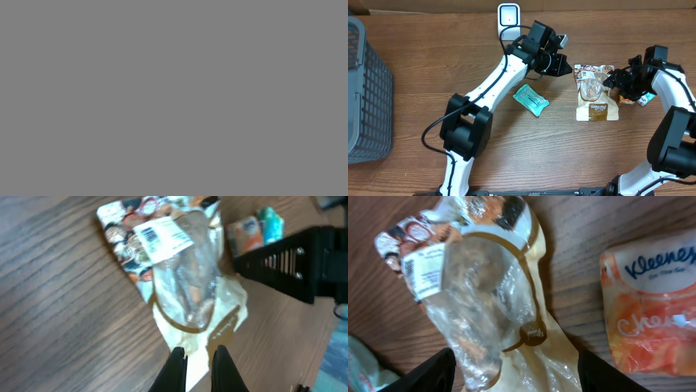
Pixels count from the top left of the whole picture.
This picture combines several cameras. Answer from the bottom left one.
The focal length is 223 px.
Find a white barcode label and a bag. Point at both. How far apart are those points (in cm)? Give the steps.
White barcode label: at (164, 235), depth ≈ 21.5 cm
Bag: at (184, 274), depth ≈ 23.3 cm
Offset in the image plane ≈ 4.2 cm
Depth offset = 23.3 - 21.5 = 1.8 cm
Total distance = √(offset in the image plane² + depth offset²) = √(4.2² + 1.8²) = 4.6 cm
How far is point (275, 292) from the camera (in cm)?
41.3
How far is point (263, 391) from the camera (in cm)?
37.2
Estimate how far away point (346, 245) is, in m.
0.177
